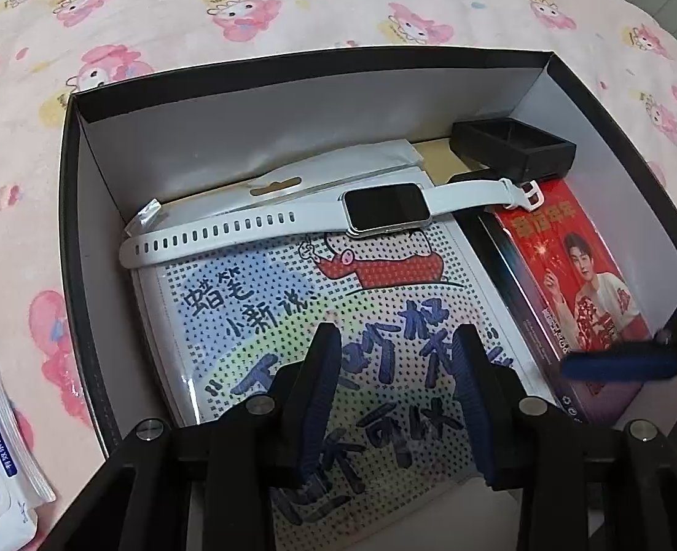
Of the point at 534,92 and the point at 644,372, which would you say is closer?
the point at 644,372

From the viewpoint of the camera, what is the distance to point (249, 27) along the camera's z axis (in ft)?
0.94

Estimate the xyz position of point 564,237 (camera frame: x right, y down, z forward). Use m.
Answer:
(0.149, -0.023, 0.216)

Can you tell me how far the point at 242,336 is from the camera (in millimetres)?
159

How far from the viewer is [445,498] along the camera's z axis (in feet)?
0.48

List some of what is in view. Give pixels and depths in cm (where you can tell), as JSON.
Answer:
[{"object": "portrait", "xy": [586, 280], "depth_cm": 20.6}, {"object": "small black tray", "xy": [515, 144]}, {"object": "white watch", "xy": [382, 210], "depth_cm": 18.3}, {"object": "dotted cartoon board", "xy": [333, 304], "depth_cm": 17.1}, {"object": "box", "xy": [88, 231], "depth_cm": 11.4}]

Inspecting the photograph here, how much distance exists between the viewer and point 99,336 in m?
0.10

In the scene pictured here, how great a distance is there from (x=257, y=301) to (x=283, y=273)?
0.059ft

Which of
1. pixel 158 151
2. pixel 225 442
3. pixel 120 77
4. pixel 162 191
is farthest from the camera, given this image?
pixel 120 77

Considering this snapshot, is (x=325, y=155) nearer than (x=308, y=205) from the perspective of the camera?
No

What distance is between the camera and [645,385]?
0.18 meters

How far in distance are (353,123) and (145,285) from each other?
140 mm

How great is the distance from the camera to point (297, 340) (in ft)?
0.54

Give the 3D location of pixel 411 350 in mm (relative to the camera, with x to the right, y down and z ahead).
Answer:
(33, 35, 170)

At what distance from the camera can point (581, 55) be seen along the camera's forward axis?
33.8 centimetres

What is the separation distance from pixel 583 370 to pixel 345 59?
17.5 centimetres

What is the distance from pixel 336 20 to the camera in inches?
12.27
